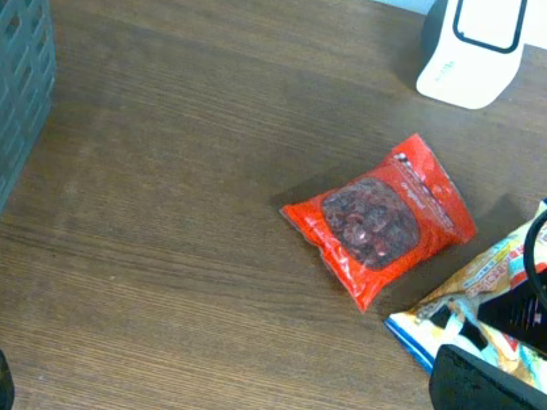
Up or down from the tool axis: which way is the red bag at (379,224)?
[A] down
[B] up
A
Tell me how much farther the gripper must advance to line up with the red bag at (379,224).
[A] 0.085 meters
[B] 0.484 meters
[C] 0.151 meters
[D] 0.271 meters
D
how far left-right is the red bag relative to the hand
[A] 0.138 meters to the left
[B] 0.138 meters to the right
B
